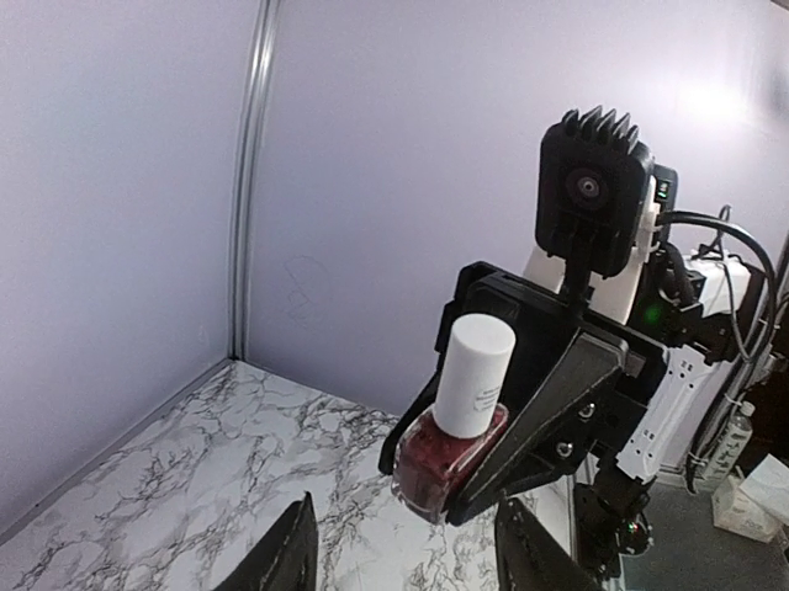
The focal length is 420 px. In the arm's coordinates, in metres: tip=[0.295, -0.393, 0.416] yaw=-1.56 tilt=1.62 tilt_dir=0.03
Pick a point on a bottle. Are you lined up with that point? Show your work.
Bottle: at (450, 450)
Where the gripper would land, going straight down: below the picture
Gap right in the picture ≈ 0.010 m
Gap up in the picture ≈ 0.017 m
Picture right, in the arm's axes = (cos(yaw), sin(yaw)) = (cos(-1.56), sin(-1.56)) = (0.011, -1.000)
Picture up, in the arm's axes = (-sin(yaw), cos(yaw)) = (1.000, 0.011)
Move = gap right * picture right + gap up * picture up = 0.010 * (0.011, -1.000) + 0.017 * (1.000, 0.011) = (0.017, -0.010) m
Goal = tip + move = (0.295, -0.393) + (0.017, -0.010) = (0.312, -0.403) m
Length of the move = sqrt(0.017^2 + (-0.010)^2) = 0.01972 m
Lined up (within 0.02 m)? 0.01972 < 0.02, so yes
